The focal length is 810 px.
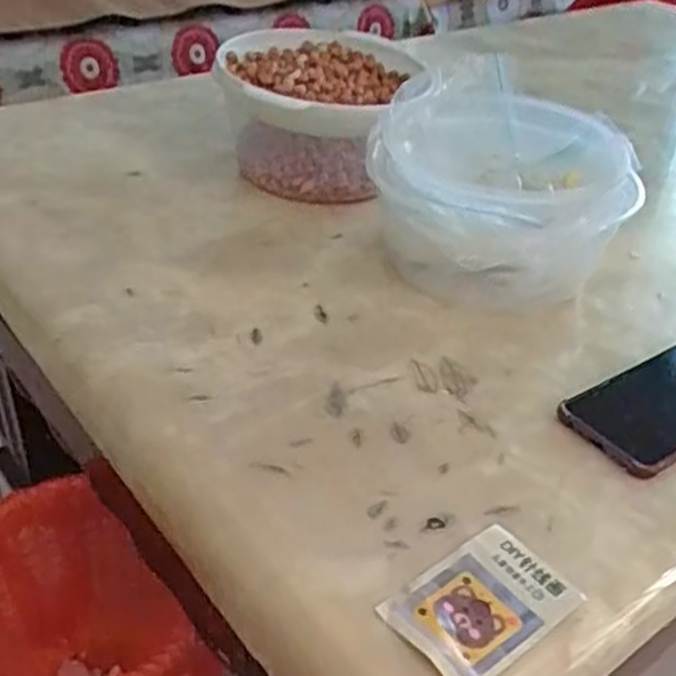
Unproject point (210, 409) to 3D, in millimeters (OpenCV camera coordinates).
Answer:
(-88, 49, 553)

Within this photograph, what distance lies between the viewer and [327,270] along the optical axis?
2.350 ft

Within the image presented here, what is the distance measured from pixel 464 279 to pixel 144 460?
310mm

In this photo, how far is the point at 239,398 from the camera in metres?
0.567

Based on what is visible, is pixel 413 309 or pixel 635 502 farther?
pixel 413 309

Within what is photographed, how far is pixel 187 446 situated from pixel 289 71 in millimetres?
462

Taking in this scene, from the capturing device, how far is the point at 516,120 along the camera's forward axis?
2.483 ft

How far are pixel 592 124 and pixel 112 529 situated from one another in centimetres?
63.9

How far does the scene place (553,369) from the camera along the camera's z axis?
621 mm

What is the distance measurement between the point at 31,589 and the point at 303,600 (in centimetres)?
55.1

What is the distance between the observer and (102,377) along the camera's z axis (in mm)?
578

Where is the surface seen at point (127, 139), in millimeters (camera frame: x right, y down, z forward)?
(-235, -222, 892)

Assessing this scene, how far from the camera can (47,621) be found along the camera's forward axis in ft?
2.898

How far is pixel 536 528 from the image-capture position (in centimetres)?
48.9

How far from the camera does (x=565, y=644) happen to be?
43.4 cm

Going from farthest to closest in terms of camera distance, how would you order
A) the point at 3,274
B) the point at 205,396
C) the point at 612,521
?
the point at 3,274 → the point at 205,396 → the point at 612,521

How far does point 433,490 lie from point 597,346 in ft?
0.728

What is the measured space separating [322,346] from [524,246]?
197mm

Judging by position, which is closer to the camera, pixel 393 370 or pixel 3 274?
pixel 393 370

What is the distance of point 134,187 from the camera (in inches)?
33.42

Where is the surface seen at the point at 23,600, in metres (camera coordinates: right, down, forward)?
(-0.341, 0.285, 0.868)

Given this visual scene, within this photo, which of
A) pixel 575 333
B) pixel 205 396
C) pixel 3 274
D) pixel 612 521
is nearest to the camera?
pixel 612 521
